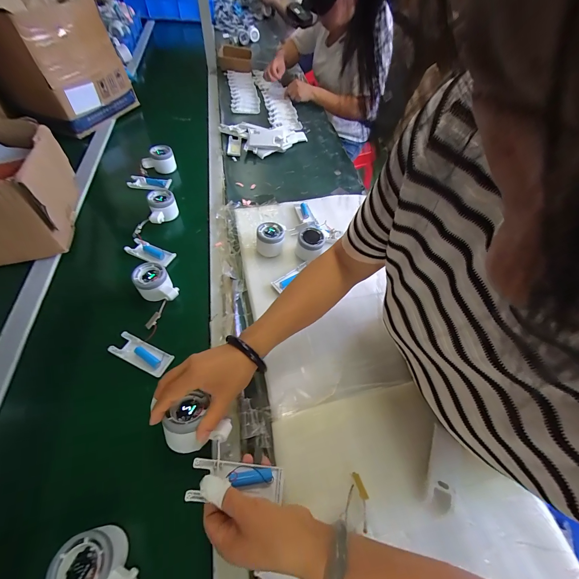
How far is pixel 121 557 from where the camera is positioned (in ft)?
1.020

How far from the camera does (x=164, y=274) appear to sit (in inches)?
19.98

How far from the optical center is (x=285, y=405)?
0.419 metres

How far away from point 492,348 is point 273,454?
0.310 meters

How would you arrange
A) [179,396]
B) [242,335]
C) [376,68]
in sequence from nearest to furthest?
[179,396]
[242,335]
[376,68]

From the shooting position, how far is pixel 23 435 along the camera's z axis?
0.414m

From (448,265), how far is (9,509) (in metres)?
0.640

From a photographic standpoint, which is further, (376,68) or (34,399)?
(376,68)

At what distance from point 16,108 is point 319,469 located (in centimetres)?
118.8

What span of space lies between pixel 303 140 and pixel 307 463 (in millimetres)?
915

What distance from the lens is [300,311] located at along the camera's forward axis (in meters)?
0.390

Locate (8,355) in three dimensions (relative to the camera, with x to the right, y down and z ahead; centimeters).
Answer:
(-46.0, 10.7, 44.2)

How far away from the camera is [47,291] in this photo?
0.503 meters

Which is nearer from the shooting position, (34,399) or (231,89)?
(34,399)

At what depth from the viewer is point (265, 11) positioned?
166.0 centimetres

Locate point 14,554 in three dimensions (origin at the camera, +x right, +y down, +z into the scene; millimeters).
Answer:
(-362, 348, 355)

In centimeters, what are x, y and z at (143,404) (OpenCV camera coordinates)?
(-27.1, 21.2, 50.0)

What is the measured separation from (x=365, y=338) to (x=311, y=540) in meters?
0.316

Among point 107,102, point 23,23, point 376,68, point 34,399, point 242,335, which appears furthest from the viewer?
point 376,68

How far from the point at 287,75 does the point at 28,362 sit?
1.370 meters

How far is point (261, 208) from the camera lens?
0.685m

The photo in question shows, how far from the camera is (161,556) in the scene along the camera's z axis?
1.260 feet
